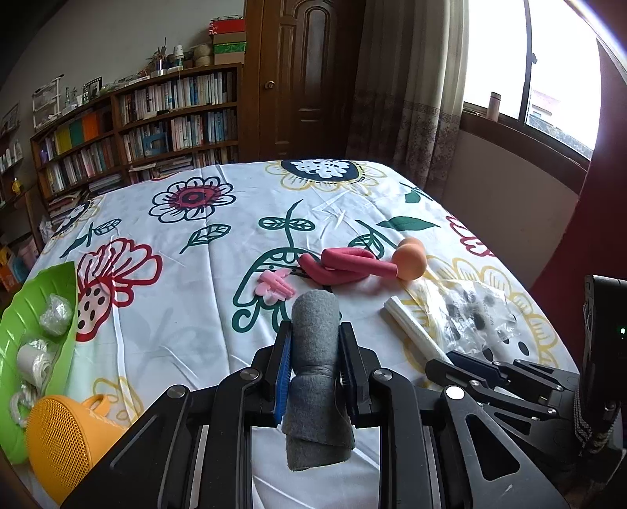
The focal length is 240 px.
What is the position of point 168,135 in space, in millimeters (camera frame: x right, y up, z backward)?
(-900, 802, -1126)

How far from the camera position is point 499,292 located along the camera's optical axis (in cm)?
24.4

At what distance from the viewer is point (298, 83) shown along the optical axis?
1345mm

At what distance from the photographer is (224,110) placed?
118.5 centimetres

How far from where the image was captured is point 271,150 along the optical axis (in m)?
1.596

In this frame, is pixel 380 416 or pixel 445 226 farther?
pixel 445 226

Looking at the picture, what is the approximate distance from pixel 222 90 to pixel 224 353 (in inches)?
60.19

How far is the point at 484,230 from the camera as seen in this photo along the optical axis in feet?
3.286

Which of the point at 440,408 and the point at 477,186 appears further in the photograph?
the point at 477,186

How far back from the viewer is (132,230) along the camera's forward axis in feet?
0.890

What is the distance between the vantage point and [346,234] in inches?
11.70

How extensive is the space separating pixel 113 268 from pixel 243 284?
17.6cm

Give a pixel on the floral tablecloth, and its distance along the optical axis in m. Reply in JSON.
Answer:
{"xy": [188, 313], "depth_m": 0.192}

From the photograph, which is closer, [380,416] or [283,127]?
[380,416]

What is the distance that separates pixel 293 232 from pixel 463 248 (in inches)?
9.59

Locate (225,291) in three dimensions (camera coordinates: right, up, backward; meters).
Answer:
(-0.083, -0.025, -0.215)

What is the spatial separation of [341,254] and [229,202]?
20.4 cm

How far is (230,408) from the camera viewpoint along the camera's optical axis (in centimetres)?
6.1
